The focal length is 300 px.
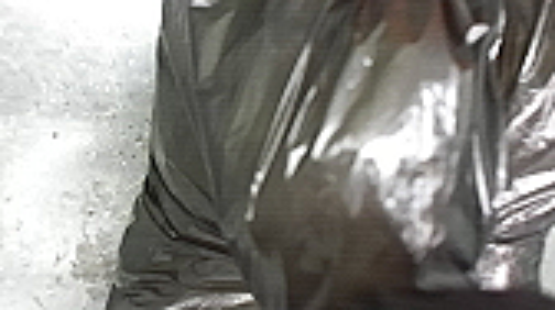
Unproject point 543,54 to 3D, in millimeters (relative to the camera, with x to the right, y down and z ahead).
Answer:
(107, -41, 121)

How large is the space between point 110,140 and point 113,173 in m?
0.026

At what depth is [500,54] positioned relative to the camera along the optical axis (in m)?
0.120

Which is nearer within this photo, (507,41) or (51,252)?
(507,41)

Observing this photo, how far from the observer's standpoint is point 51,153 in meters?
0.216

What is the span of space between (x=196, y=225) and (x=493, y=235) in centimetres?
13.9

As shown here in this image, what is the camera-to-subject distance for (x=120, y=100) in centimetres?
23.2

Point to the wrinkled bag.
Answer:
(332,189)

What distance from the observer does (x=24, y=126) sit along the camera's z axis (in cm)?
20.8

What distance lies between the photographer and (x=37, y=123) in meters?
0.211

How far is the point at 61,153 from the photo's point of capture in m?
0.218

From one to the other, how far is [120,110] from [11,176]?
3.29 inches

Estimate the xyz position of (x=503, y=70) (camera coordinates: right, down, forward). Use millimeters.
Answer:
(92, -34, 122)

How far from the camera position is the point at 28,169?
0.211 meters

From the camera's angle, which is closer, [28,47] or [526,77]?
[526,77]

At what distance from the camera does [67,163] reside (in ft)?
0.722
